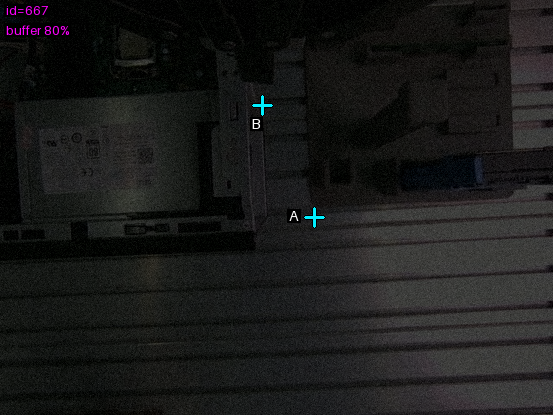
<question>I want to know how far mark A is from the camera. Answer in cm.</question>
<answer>about 37.6 cm</answer>
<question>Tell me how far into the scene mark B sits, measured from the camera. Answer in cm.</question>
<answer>about 36.1 cm</answer>
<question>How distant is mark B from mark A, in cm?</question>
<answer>about 13.2 cm</answer>
